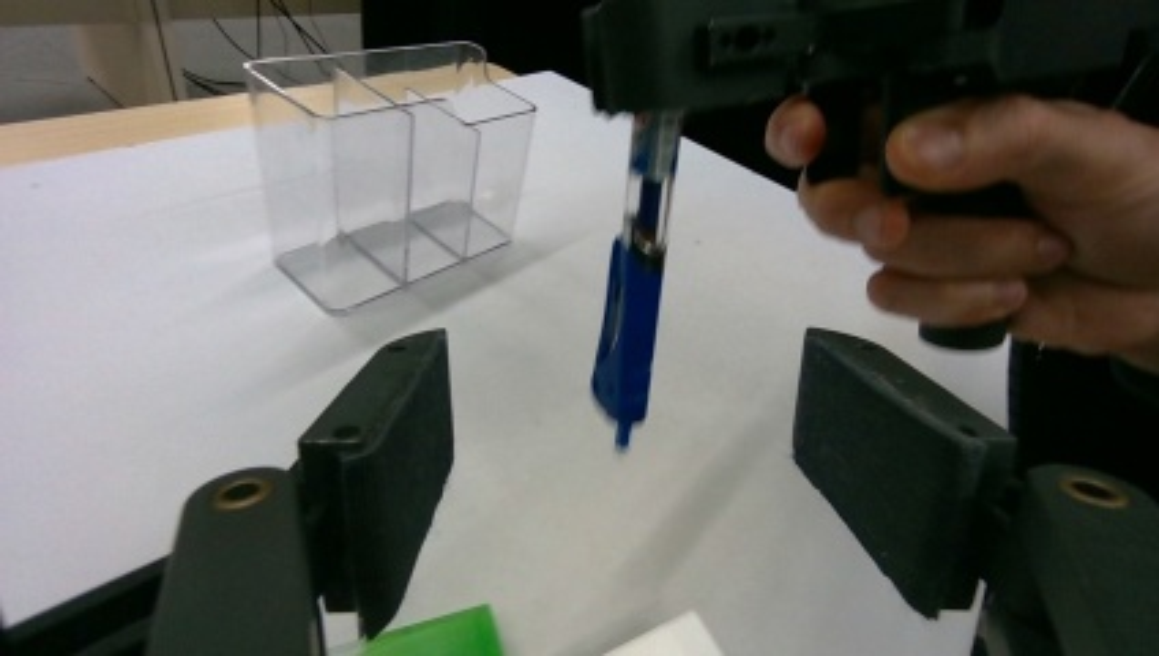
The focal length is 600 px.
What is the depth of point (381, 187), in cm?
26.4
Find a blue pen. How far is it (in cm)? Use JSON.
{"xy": [621, 375], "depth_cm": 14.7}
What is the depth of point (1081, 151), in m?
0.138
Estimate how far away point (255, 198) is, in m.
0.351
